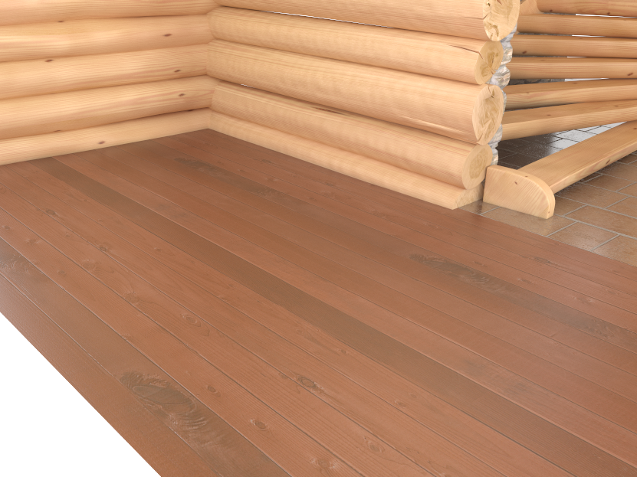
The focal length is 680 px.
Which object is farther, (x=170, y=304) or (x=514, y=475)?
(x=170, y=304)

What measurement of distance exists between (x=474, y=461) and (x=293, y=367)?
90 cm

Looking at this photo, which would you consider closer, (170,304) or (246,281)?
(170,304)

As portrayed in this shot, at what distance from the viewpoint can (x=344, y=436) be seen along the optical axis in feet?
8.59

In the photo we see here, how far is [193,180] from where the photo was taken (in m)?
5.40

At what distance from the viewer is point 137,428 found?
8.61 feet

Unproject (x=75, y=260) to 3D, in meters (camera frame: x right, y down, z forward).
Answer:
(-1.44, 0.13, 3.99)

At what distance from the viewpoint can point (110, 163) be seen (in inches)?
227

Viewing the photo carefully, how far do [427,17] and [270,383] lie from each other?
294 centimetres

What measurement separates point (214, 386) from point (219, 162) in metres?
3.26

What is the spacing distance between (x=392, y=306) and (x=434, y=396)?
0.78 m

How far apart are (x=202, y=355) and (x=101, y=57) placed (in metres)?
3.86

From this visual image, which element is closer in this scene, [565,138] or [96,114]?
[96,114]

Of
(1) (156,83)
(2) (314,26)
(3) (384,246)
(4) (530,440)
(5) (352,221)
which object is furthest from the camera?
(1) (156,83)

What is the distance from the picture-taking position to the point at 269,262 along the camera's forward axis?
4.04m

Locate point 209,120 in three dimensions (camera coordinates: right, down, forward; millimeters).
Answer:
(-1112, -1205, 6930)

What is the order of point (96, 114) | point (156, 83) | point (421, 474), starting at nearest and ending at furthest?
point (421, 474)
point (96, 114)
point (156, 83)

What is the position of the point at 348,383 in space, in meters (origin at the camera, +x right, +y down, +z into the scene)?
(0.13, 0.63, 2.94)

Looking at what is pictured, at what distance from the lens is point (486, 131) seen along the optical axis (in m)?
4.73

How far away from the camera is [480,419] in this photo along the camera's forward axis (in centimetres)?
273

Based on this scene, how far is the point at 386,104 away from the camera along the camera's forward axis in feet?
16.9

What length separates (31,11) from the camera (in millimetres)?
5374

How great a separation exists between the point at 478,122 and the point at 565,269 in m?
1.21
